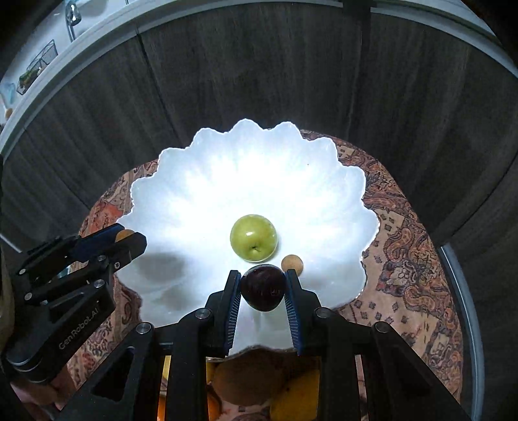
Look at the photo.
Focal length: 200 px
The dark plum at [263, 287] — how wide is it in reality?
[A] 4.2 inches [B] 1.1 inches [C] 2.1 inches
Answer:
[B] 1.1 inches
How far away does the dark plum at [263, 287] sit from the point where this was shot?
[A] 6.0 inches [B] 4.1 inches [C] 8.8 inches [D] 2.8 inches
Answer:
[B] 4.1 inches
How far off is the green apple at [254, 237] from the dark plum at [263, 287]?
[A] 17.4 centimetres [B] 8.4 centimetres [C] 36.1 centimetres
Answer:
[B] 8.4 centimetres
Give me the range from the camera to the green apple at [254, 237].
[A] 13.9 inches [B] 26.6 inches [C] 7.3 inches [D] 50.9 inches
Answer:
[C] 7.3 inches
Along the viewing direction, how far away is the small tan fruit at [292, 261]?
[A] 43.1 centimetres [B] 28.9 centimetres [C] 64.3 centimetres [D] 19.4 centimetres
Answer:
[D] 19.4 centimetres
